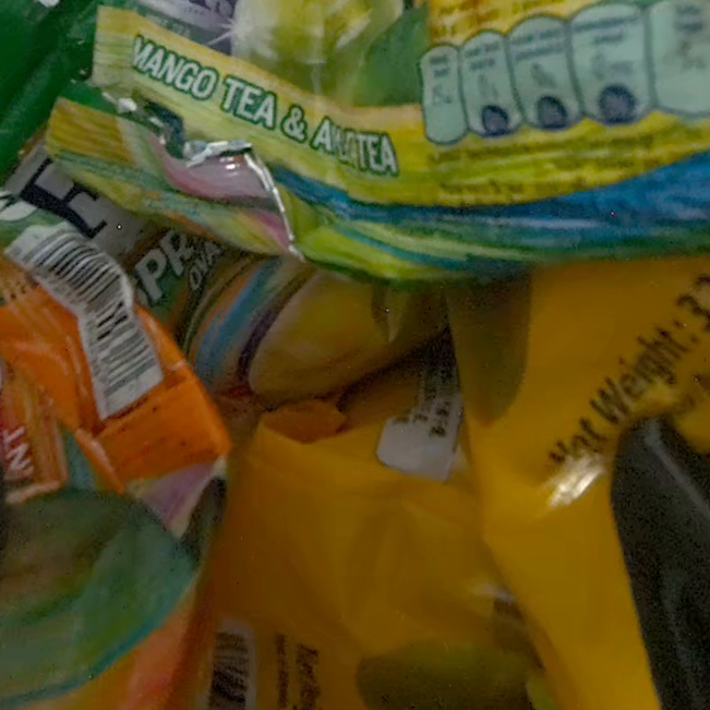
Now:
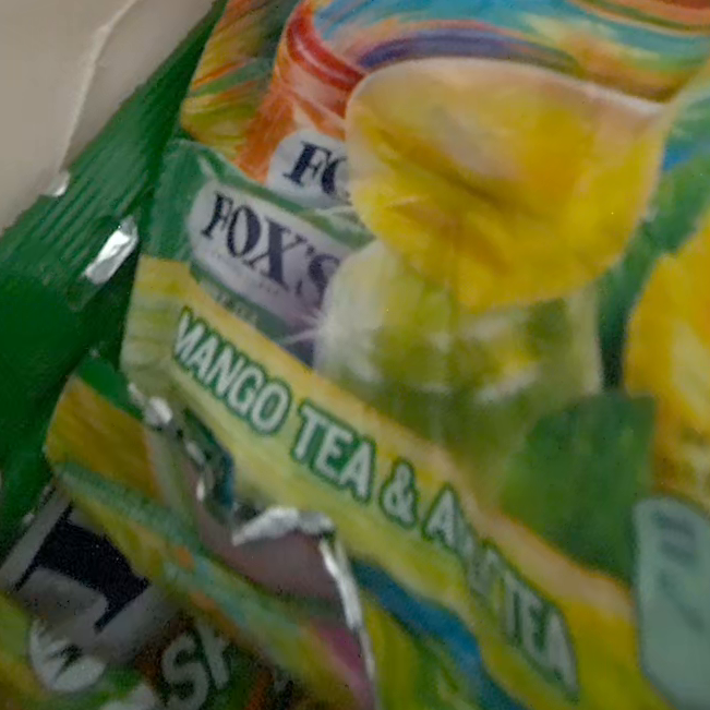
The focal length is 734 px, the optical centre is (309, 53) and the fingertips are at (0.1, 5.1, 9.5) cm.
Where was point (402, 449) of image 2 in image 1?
[294, 98]
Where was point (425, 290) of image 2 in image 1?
[306, 0]
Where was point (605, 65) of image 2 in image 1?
out of view
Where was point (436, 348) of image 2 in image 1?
[314, 36]
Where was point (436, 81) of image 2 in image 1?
out of view
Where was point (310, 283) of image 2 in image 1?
[224, 2]
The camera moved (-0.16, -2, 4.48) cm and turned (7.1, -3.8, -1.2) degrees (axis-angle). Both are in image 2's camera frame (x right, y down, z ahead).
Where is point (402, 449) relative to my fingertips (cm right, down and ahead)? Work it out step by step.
Same point in image 1: (294, 98)
Lens distortion: small, but non-square pixels can throw off triangulation
Depth by eye: about 7.9 cm
Right of the camera: about 1.0 cm
Down from the camera: about 4.0 cm
Offset = (right, down, depth) - fingertips = (1.0, 4.0, 7.9) - (0.1, 5.1, 9.5) = (0.9, -1.1, -1.6) cm
Would closing now pinch that exact spot? maybe
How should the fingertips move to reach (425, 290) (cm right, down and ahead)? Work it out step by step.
Same point in image 1: (306, 0)
Lens distortion: small, but non-square pixels can throw off triangulation
Depth by eye: about 8.3 cm
Right of the camera: about 1.3 cm
Down from the camera: about 2.5 cm
Offset = (right, down, depth) - fingertips = (1.3, 2.5, 8.3) - (0.1, 5.1, 9.5) = (1.2, -2.6, -1.2) cm
Would closing now pinch that exact spot? no
